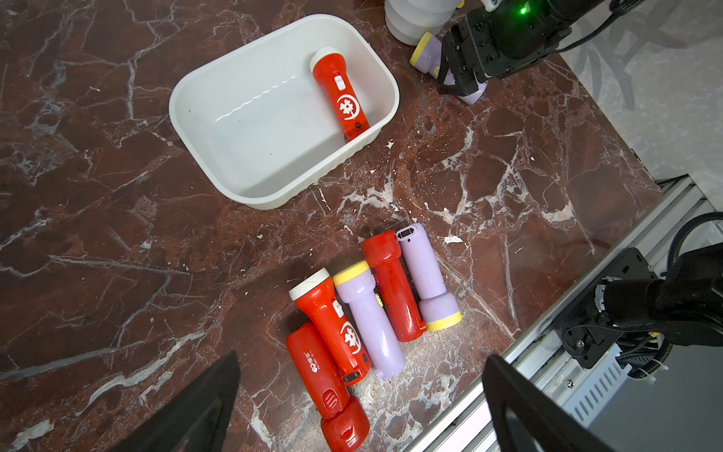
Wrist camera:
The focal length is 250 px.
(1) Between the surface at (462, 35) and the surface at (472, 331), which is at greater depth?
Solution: the surface at (472, 331)
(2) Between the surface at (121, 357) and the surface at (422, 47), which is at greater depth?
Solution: the surface at (422, 47)
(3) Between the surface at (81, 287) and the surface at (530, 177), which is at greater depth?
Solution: the surface at (530, 177)
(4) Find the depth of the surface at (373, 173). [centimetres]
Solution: 36.0 centimetres
